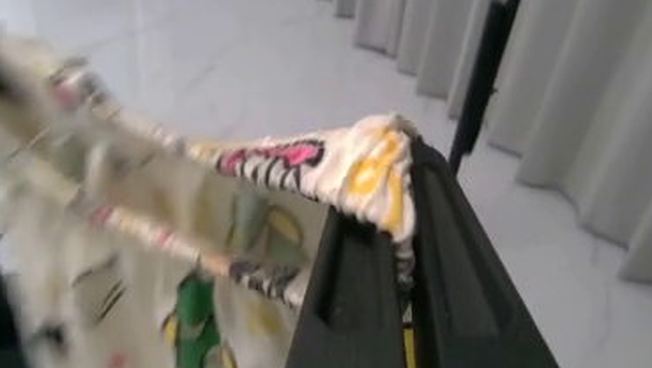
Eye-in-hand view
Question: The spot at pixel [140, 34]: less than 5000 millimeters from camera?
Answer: Yes

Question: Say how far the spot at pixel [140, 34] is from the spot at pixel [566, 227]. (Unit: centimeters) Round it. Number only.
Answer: 168

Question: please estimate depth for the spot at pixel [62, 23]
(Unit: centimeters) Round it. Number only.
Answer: 221

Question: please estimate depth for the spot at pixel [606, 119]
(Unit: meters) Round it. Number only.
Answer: 1.50

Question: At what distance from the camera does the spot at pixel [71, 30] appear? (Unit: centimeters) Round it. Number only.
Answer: 217

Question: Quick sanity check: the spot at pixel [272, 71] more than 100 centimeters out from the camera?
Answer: Yes

